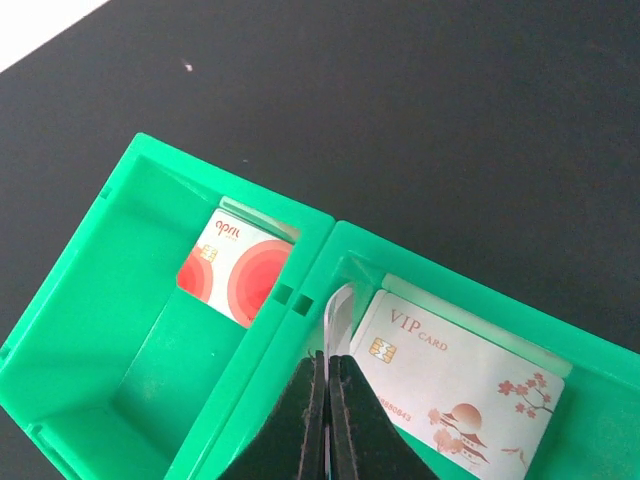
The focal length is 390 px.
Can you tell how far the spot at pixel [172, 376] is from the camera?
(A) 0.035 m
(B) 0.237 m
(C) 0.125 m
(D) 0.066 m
(B) 0.237 m
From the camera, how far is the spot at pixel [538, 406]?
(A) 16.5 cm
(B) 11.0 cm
(A) 16.5 cm
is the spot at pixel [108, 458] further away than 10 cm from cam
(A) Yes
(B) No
(A) Yes
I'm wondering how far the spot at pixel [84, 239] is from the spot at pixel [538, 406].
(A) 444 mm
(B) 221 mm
(B) 221 mm
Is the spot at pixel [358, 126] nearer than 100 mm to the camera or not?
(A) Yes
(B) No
(B) No
